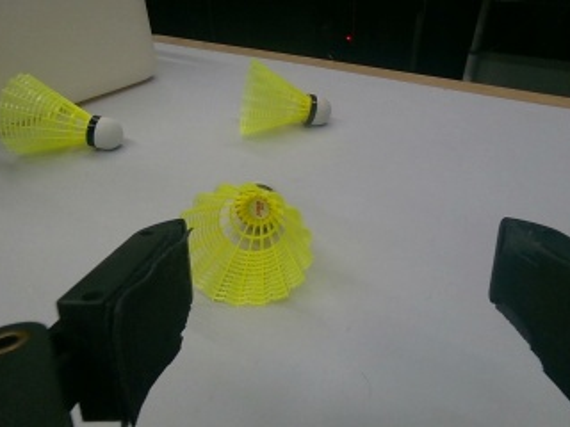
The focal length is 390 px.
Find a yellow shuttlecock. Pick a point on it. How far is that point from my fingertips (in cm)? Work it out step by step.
Where the fingertips would meet: pixel (338, 235), depth ≈ 11.2 cm
Yellow shuttlecock: pixel (252, 257), depth ≈ 21.4 cm
Ahead = object depth - fingertip depth = 21.4 - 11.2 = 10.2 cm
Right of the fingertips ≈ -3.9 cm
Down from the fingertips ≈ 1.8 cm
Total distance = √(ahead² + right² + down²) = √(10.2² + (-3.9)² + 1.8²) = 11.1 cm
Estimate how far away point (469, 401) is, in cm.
15.4
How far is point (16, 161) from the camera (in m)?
0.310
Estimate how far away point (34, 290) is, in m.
0.201
